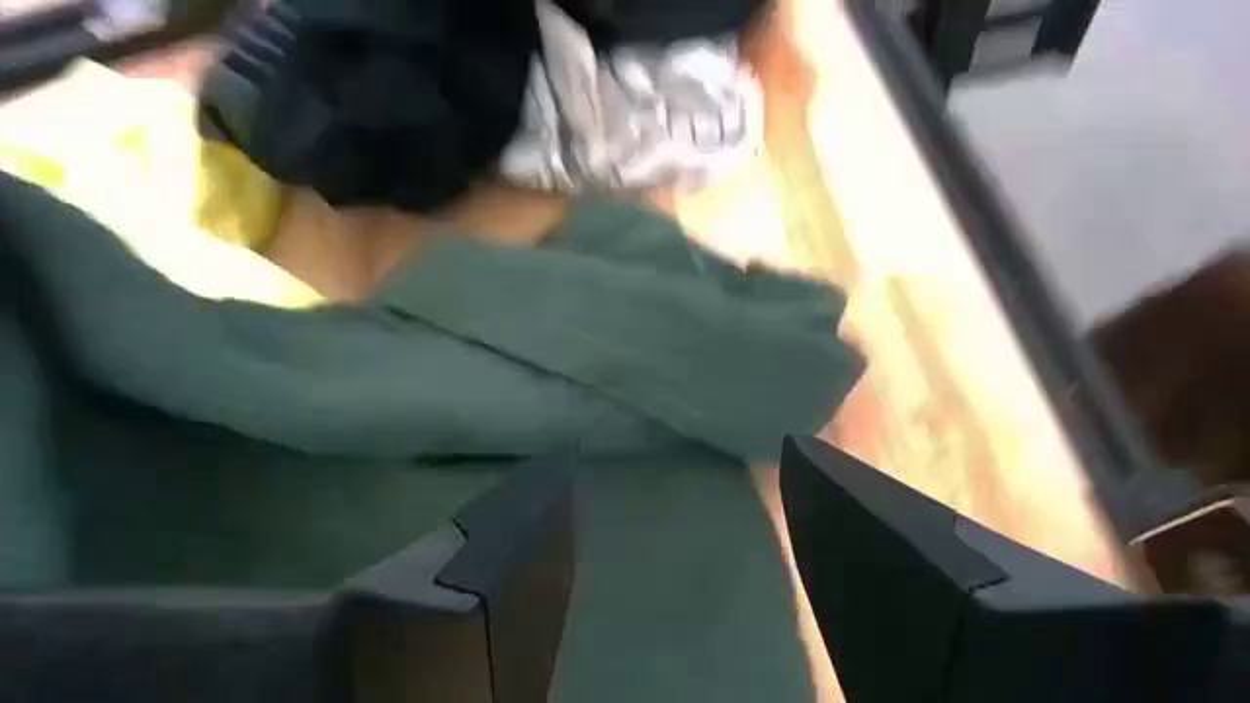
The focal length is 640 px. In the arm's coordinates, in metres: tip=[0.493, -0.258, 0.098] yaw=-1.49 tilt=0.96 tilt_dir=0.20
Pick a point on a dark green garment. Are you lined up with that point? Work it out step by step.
Dark green garment: pixel (241, 495)
Spot straight below the gripper: (717, 582)
Error right in the picture ~ -0.127 m
Error up in the picture ~ 0.020 m
Picture right, in the arm's axes = (cos(yaw), sin(yaw)) = (cos(-1.49), sin(-1.49)) = (0.081, -0.997)
Picture up, in the arm's axes = (-sin(yaw), cos(yaw)) = (0.997, 0.081)
Move = error right * picture right + error up * picture up = -0.127 * (0.081, -0.997) + 0.020 * (0.997, 0.081) = (0.010, 0.128) m
Target = tip + move = (0.493, -0.258) + (0.010, 0.128) = (0.503, -0.130) m
Distance to move = sqrt(0.010**2 + 0.128**2) = 0.128 m
Lined up (within 0.02 m)? 0.128 >= 0.02, so no
